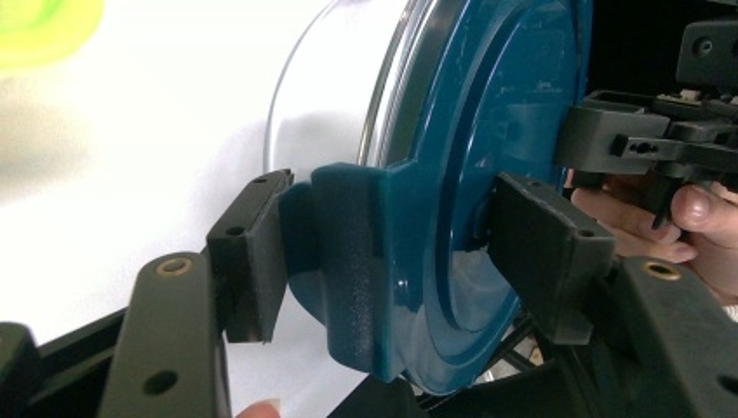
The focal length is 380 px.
Input: Depth reading at pixel (213, 77)?
Output: 15.4 cm
Input: I need to know which is nearer the camera, pixel (427, 255) or pixel (100, 44).
Output: pixel (427, 255)
Input: How much extra depth does pixel (709, 227) have over pixel (202, 58)?
Output: 2.7 cm
Input: Tell me how far into the scene pixel (195, 276) sits, measured from the camera.
Output: 7.0 cm
Input: How far is pixel (540, 283) from me, looking through this camera?
Output: 8.7 cm
Input: Please compute the straight-line distance between pixel (202, 58) and pixel (100, 44).
Output: 3.6 cm
